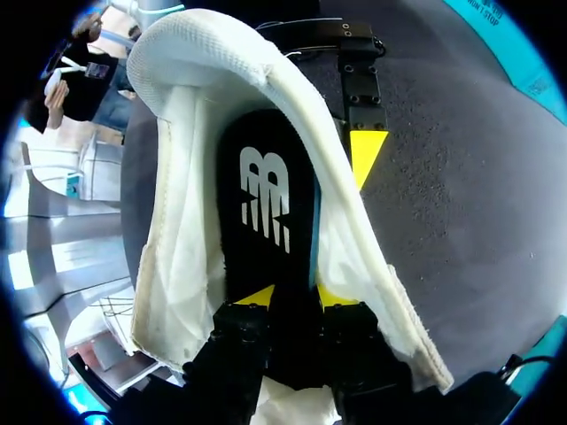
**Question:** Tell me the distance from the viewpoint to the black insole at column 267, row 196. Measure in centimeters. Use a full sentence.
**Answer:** From the lens, the black insole at column 267, row 196 is about 10.2 cm away.

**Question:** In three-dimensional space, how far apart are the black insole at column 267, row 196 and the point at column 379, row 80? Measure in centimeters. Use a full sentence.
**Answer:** In the real scene, the black insole at column 267, row 196 and the point at column 379, row 80 are separated by 13.2 cm, point to point.

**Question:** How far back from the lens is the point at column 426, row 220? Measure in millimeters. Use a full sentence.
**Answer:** The depth of the point at column 426, row 220 is 109 mm.

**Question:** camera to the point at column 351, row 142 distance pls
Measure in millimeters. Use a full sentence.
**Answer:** From the viewpoint of this photo, the point at column 351, row 142 is 85 mm away.

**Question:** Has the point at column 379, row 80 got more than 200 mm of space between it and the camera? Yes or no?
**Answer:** no

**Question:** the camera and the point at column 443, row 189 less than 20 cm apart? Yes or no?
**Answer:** yes

